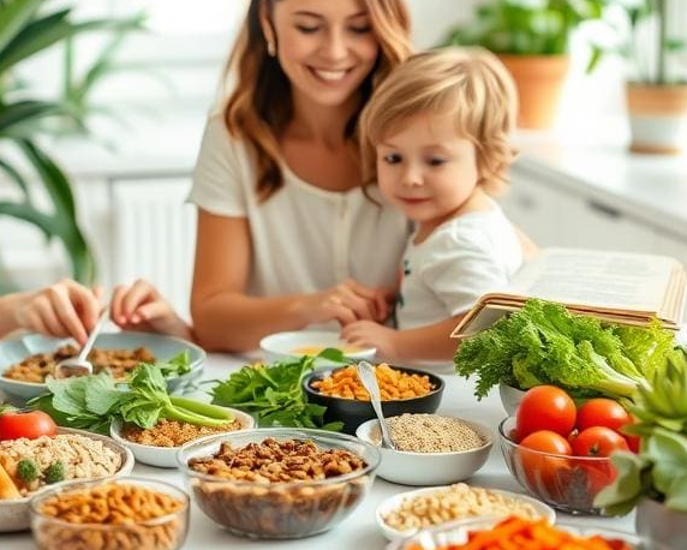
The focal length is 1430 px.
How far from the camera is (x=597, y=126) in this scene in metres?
4.04

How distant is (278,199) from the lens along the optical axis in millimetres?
2379

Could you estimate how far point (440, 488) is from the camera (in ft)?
4.70

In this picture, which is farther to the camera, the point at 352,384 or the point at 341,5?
the point at 341,5

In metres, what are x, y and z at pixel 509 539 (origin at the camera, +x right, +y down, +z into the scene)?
(0.13, 0.21, 1.17)

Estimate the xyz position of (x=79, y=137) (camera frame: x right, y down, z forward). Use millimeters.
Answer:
(-744, -388, 3999)

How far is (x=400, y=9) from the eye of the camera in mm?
2274

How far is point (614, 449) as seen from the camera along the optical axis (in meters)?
1.40

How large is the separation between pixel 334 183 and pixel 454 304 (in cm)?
47

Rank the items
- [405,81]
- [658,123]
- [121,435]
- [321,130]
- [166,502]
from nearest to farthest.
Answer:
[166,502], [121,435], [405,81], [321,130], [658,123]

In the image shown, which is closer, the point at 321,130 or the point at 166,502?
the point at 166,502

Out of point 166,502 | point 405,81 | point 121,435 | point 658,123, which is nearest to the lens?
point 166,502

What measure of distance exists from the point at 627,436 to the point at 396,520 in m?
0.25

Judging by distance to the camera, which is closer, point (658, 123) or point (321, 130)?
point (321, 130)

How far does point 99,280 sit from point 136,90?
0.66m

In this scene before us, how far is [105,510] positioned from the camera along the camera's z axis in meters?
1.26

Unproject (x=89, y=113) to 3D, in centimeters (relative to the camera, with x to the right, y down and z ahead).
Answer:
(-69, -44, 384)

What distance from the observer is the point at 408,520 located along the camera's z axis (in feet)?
4.42

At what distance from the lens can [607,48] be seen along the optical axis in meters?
3.74

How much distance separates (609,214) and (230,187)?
1.15 meters

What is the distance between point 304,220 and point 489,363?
2.77 ft

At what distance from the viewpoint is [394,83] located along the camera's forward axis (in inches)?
81.0

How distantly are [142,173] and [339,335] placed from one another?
2.05m
